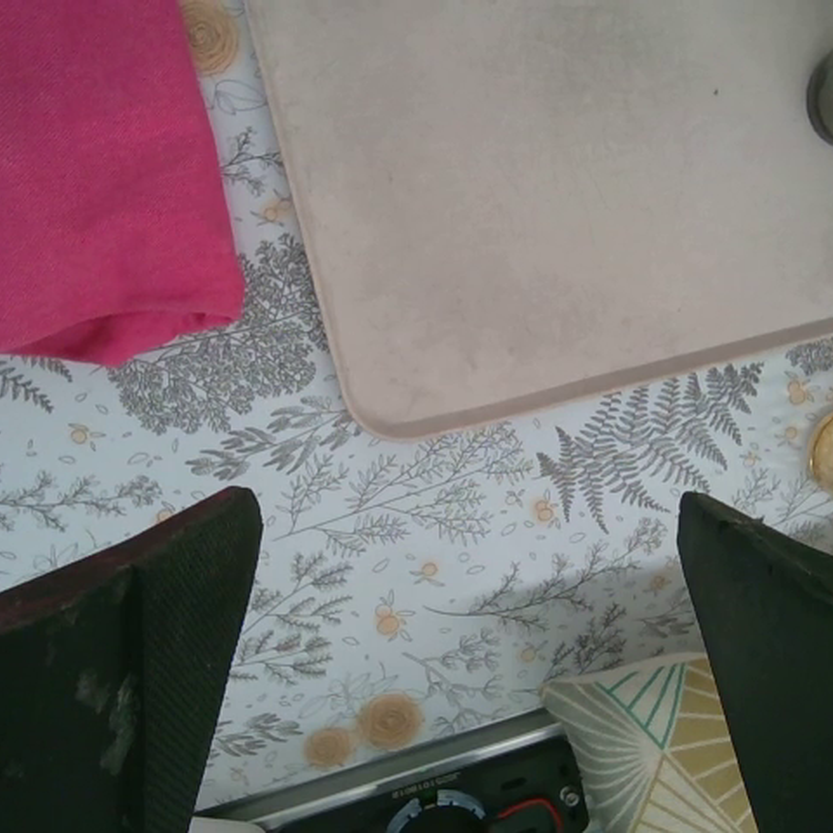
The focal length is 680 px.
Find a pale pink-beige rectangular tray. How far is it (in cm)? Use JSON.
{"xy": [561, 200], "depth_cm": 38.8}
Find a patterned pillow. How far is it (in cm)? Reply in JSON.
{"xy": [646, 728], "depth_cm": 35.4}
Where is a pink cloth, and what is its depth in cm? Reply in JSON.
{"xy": [72, 229], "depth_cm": 30.5}
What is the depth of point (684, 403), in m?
0.426
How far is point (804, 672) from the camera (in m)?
0.093
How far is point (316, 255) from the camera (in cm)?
36.9
